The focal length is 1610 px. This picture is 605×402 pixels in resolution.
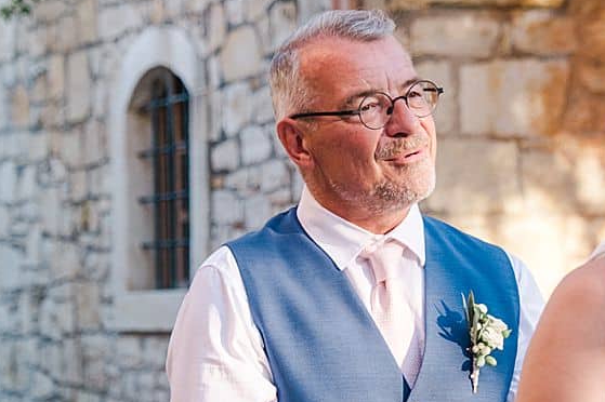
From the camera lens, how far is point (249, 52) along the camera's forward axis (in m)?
7.41

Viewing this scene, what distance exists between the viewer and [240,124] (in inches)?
293

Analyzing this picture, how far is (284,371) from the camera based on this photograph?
7.57ft

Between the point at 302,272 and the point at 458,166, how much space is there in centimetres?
386

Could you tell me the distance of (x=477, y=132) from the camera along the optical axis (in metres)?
6.24

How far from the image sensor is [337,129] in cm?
239

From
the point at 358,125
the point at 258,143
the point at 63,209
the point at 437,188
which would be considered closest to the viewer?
the point at 358,125

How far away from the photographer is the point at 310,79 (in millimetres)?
2410

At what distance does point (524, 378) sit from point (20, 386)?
344 inches

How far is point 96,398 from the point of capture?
8867 mm

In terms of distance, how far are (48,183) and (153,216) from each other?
4.23 ft

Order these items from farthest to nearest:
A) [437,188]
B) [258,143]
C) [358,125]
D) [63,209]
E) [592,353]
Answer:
[63,209] > [258,143] > [437,188] > [358,125] > [592,353]

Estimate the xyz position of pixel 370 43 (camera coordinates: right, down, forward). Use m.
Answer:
(0.10, -0.24, 2.42)

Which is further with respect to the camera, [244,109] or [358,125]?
[244,109]

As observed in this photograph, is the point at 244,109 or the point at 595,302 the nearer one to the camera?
the point at 595,302

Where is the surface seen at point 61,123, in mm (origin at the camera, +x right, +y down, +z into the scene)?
(-1408, -453, 9518)

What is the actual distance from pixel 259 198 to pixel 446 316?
484 cm

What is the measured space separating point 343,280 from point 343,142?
206mm

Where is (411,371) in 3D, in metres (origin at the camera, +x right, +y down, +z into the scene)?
(0.16, 0.25, 2.38)

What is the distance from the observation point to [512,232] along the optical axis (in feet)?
20.6

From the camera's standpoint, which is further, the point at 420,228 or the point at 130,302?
the point at 130,302

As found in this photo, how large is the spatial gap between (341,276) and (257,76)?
4.97 meters

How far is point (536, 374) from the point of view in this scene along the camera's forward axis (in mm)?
1571
